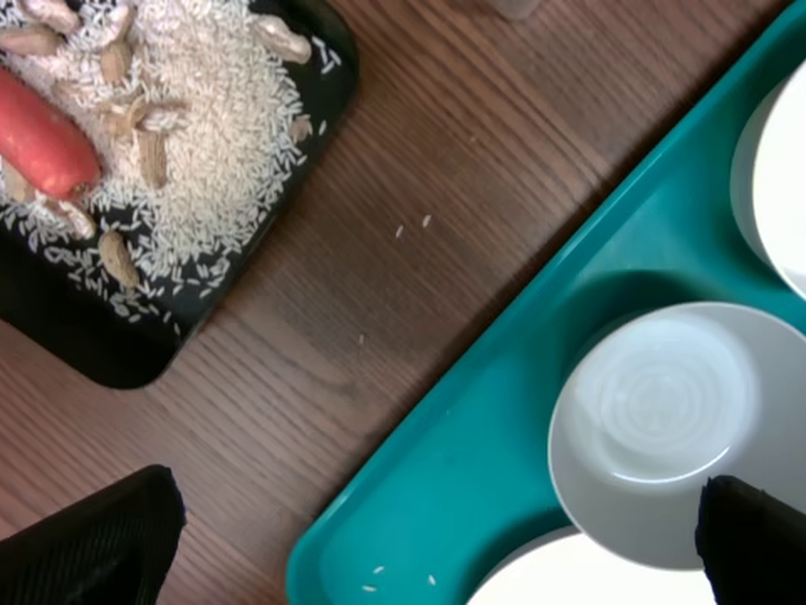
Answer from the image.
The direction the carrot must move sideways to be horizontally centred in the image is right.
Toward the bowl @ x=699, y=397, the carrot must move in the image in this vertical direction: down.
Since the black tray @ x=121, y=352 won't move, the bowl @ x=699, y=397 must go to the left in the image to meet it.
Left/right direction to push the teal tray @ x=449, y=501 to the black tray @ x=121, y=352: left.
